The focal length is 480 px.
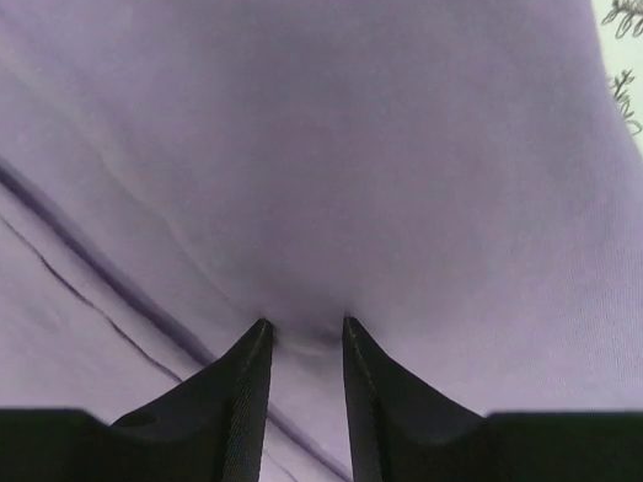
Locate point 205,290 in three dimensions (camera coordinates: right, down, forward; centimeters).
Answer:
(-3.4, 1.5, 14.2)

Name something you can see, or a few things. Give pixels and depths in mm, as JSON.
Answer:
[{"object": "cloth", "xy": [347, 111], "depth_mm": 117}]

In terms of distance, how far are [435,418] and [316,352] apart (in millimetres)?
87

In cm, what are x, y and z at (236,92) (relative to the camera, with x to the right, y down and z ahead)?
(-2.0, -3.4, 11.3)

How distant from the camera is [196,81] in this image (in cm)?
11.1

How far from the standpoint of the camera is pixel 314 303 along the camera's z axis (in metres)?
0.146

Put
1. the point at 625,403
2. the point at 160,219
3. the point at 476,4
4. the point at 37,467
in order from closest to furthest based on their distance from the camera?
the point at 37,467, the point at 476,4, the point at 160,219, the point at 625,403

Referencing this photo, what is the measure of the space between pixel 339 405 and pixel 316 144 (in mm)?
96

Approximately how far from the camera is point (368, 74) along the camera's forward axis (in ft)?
0.369

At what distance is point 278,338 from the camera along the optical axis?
0.153m

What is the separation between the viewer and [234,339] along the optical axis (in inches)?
5.99

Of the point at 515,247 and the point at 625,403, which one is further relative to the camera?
the point at 625,403

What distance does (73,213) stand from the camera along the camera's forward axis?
0.126 m

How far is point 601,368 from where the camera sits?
0.165m

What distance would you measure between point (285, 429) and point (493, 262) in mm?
96

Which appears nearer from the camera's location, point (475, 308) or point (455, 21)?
point (455, 21)

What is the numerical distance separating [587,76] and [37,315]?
16.3 cm

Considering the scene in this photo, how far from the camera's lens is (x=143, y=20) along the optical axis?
10.3cm
